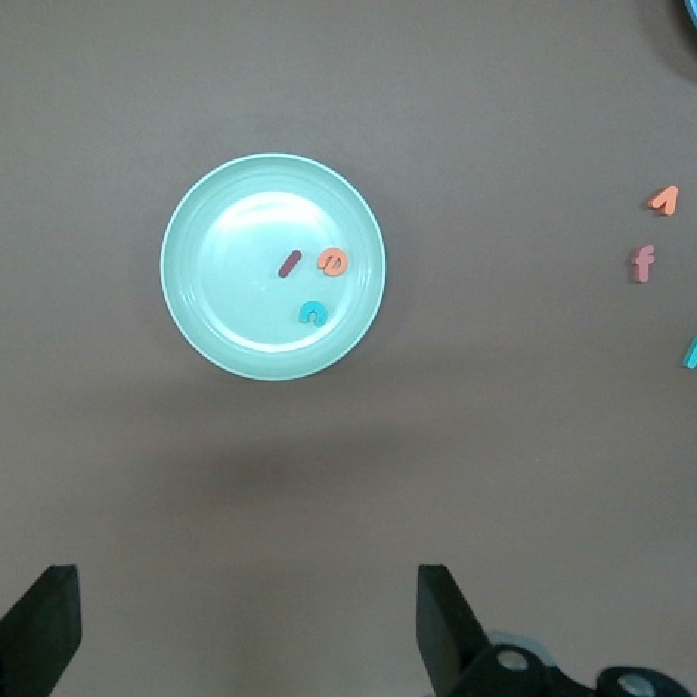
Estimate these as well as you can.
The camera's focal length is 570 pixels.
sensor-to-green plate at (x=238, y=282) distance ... 0.523 meters.
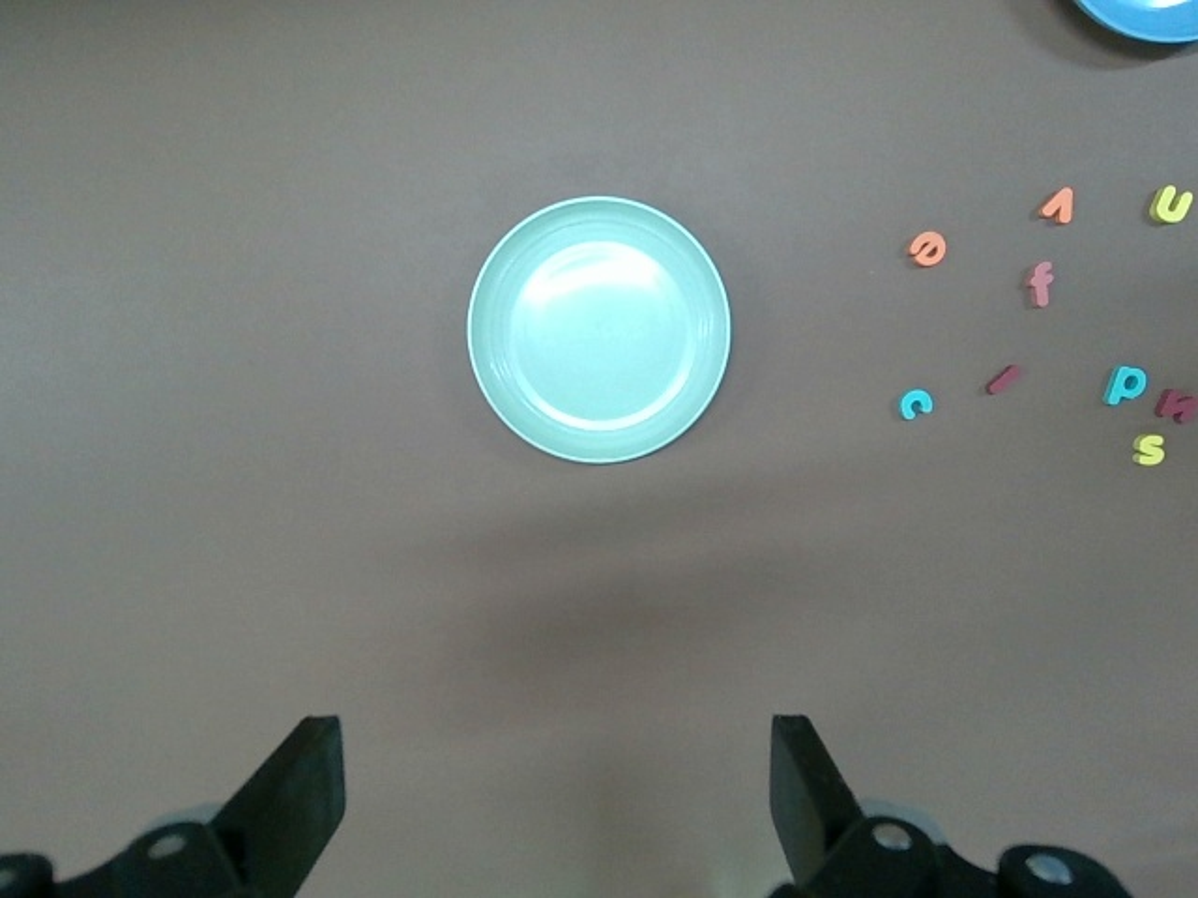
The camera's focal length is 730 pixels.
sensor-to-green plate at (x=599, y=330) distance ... 0.564 meters.
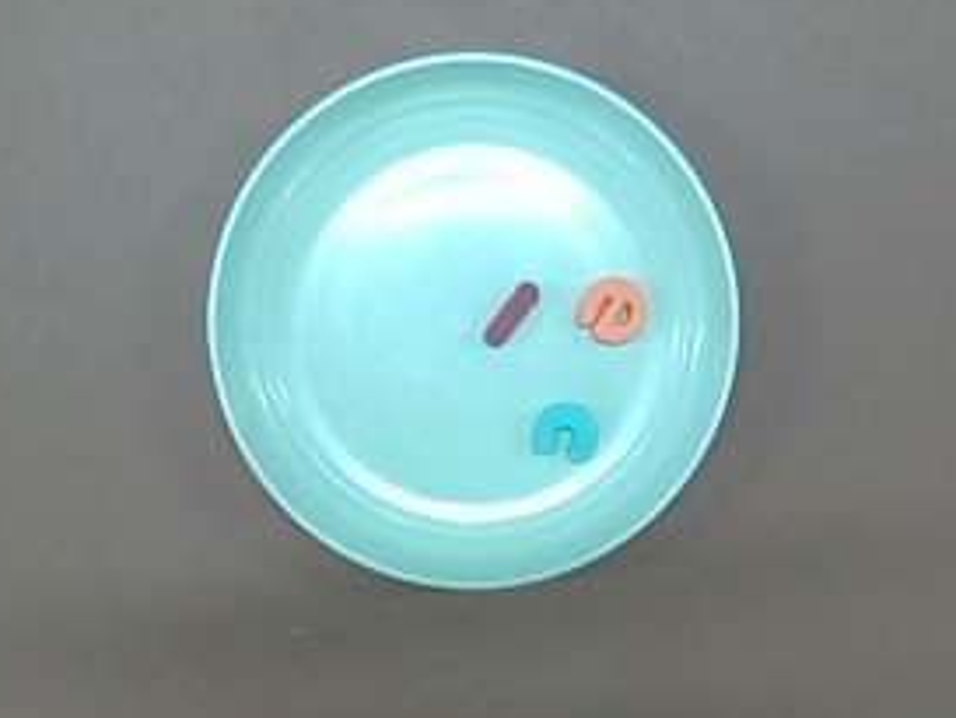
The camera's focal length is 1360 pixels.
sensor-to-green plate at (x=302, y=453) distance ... 0.525 meters.
